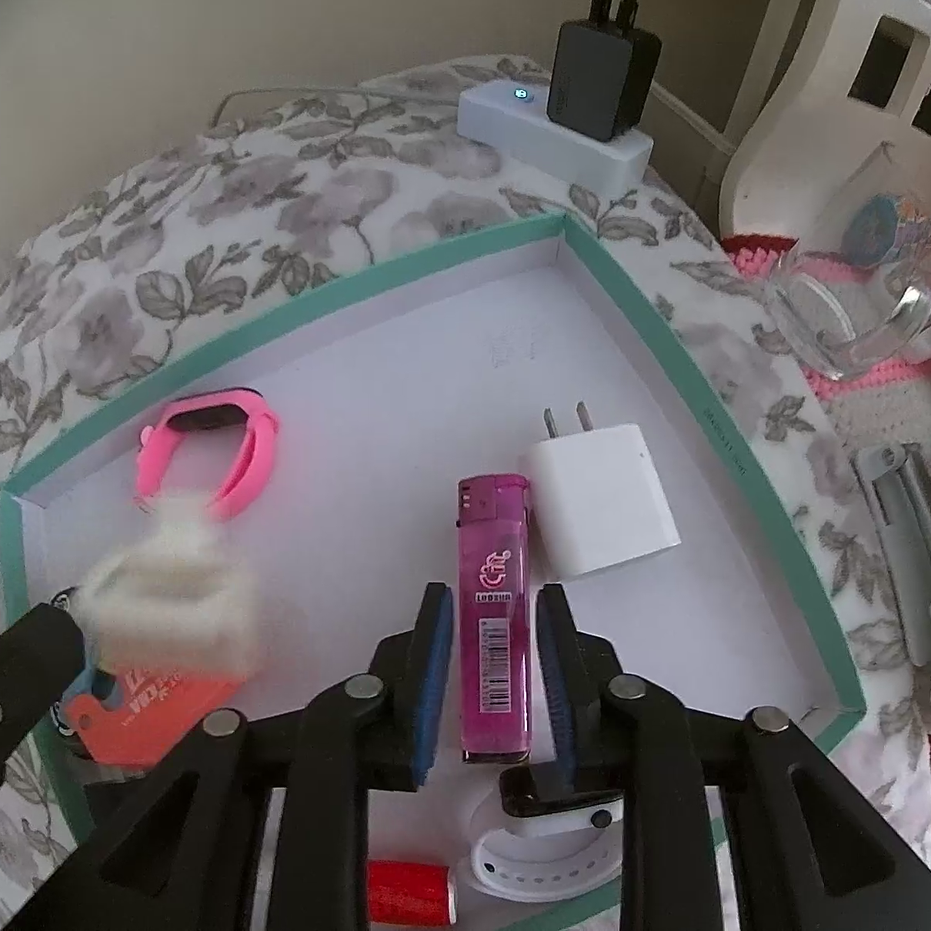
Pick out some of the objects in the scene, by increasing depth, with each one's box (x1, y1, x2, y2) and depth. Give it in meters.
- white smartwatch: [457, 786, 623, 903]; 0.123 m
- purple lighter: [458, 474, 531, 763]; 0.125 m
- white power adapter: [521, 402, 680, 579]; 0.138 m
- pink fitness band: [136, 389, 279, 521]; 0.152 m
- white power strip: [457, 80, 652, 199]; 0.216 m

